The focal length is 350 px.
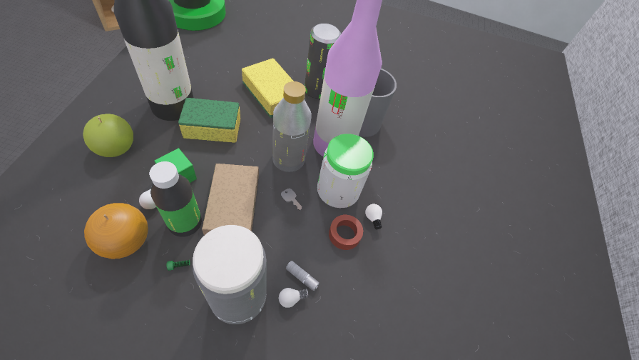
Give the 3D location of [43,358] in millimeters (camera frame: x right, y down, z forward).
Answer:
(-322, 207, 411)

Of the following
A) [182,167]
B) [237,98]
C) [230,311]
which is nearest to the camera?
[230,311]

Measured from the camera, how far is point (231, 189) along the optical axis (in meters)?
0.536

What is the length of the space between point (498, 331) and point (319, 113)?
41.0cm

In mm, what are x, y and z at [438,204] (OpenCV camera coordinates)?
(201, 42, 597)

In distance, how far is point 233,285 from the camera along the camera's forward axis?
0.336 m

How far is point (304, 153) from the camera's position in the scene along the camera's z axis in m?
0.580

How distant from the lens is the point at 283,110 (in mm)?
494

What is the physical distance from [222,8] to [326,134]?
42.5 cm

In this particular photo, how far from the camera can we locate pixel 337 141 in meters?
0.504

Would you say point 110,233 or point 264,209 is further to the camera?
point 264,209

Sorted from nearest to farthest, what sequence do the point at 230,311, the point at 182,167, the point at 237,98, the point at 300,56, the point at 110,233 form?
the point at 230,311 < the point at 110,233 < the point at 182,167 < the point at 237,98 < the point at 300,56

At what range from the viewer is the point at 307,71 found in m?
0.658

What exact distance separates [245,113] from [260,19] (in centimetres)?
29.8

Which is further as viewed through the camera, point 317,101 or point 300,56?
point 300,56

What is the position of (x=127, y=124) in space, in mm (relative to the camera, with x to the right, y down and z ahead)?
(-301, -87, 552)

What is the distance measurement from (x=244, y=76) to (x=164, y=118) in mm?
166

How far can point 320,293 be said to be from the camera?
491 millimetres

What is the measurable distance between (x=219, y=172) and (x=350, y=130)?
0.710 ft

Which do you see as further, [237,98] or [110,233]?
[237,98]

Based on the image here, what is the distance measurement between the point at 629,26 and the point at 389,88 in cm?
50.8

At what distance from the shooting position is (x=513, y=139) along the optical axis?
0.705 m

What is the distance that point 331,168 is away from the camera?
497mm
